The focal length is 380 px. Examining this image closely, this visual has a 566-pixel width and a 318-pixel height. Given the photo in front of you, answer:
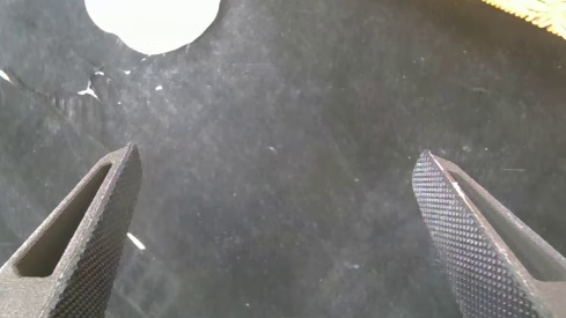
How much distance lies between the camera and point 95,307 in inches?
3.41

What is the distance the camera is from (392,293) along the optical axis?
0.24 m

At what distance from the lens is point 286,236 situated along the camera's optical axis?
25.8 centimetres

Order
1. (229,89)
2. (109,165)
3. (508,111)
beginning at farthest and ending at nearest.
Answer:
(229,89) > (508,111) > (109,165)

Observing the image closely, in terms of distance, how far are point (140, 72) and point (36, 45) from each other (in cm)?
12.2

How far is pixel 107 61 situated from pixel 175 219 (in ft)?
0.48

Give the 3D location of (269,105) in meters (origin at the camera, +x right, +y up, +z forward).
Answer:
(-0.010, 0.037, 0.267)

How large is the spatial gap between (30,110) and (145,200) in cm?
15.1

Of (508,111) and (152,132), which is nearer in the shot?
(508,111)

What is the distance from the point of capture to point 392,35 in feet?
0.81

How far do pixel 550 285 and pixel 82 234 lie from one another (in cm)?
10.2

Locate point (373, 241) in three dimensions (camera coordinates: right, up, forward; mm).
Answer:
(57, -52, 242)

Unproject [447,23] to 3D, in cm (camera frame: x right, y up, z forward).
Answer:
(9.8, 8.1, 23.9)

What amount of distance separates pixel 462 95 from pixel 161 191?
217 mm

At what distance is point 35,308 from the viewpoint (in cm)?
6.8

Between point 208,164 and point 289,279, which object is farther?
point 208,164

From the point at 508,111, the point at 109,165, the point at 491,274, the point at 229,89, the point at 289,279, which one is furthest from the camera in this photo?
the point at 229,89

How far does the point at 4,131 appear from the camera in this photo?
0.34m

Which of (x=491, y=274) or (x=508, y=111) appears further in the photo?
(x=508, y=111)

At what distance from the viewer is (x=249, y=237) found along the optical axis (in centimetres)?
26.5

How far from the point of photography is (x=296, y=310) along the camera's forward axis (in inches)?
9.94

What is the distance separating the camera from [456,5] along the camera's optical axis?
23.8 cm

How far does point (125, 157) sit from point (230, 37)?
18.4cm
